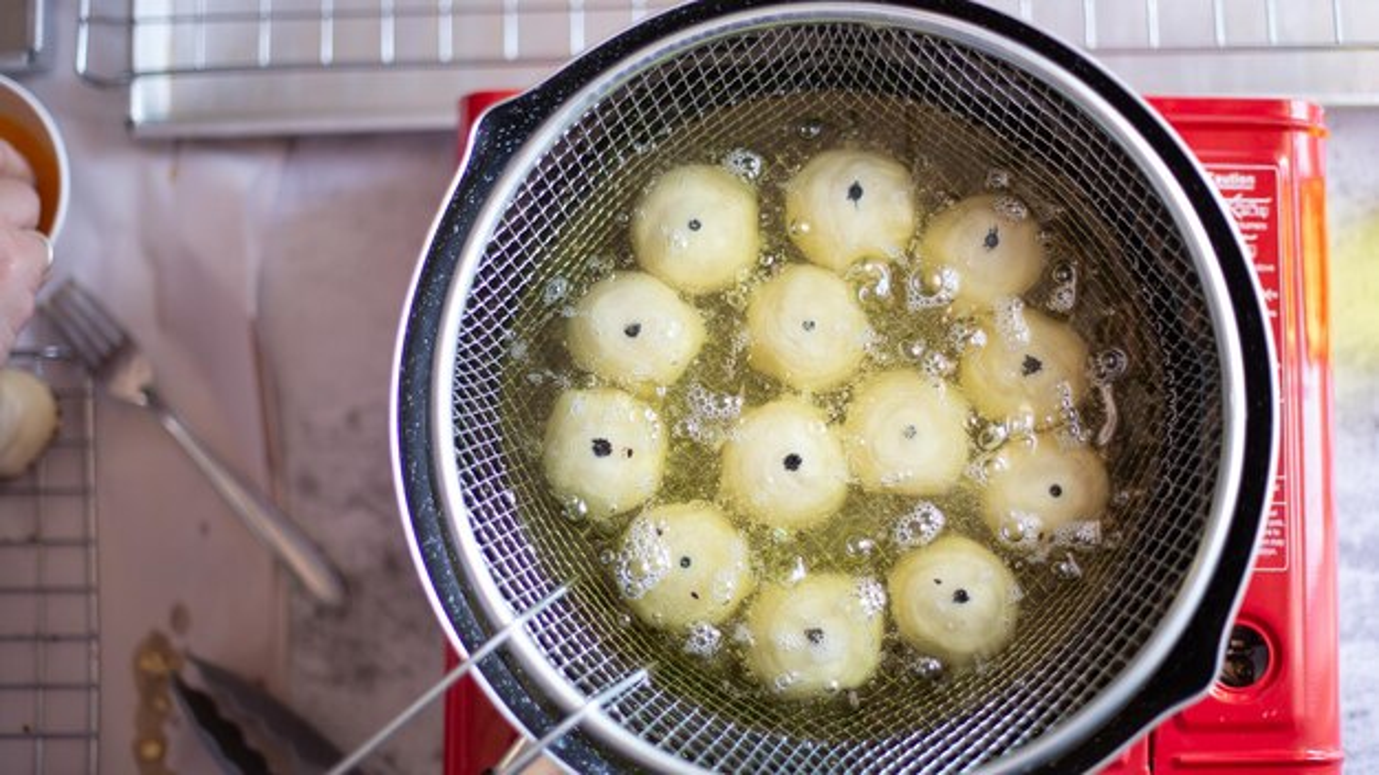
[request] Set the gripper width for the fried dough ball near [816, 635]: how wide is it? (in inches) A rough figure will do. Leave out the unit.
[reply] 2
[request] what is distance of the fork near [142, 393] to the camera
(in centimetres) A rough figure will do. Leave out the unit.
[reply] 80
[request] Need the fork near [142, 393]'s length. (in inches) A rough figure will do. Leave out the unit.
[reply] 7
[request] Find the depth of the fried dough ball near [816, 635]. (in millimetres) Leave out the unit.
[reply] 675
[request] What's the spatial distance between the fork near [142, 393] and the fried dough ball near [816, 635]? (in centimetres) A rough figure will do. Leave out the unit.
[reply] 31
